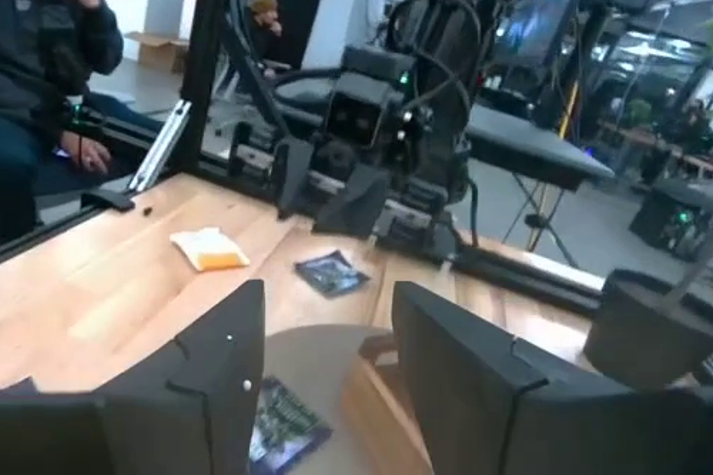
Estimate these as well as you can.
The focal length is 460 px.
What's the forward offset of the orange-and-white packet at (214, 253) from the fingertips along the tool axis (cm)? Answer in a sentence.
The orange-and-white packet at (214, 253) lies ahead of the gripper tips, along the gripper axis, by 37.8 centimetres.

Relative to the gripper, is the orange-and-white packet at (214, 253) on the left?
Yes.

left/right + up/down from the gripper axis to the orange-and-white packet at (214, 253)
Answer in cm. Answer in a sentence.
The sideways and vertical offset from the gripper's axis to the orange-and-white packet at (214, 253) is 9.7 centimetres left and 16.1 centimetres down.

